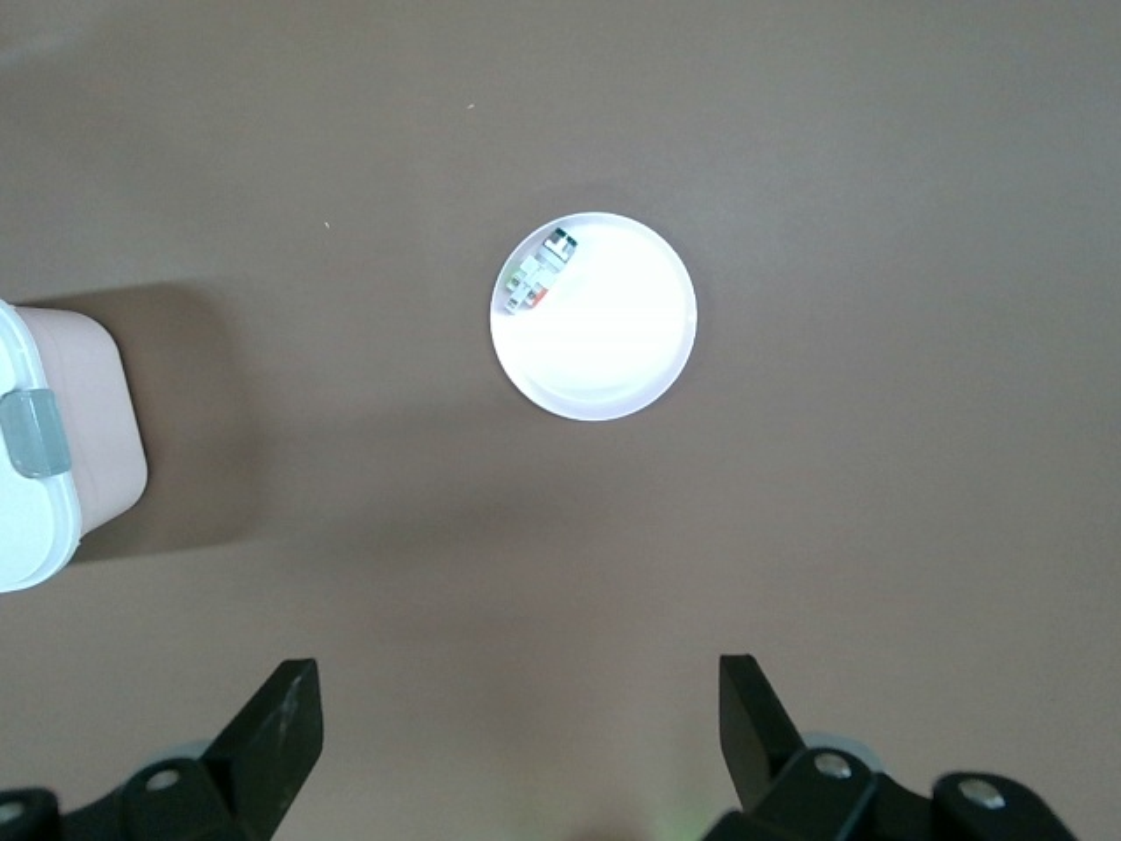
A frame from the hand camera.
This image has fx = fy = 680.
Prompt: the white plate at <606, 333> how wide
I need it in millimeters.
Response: 187 millimetres.

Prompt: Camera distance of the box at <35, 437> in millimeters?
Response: 496 millimetres.

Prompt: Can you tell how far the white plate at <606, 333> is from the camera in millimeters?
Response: 625 millimetres.

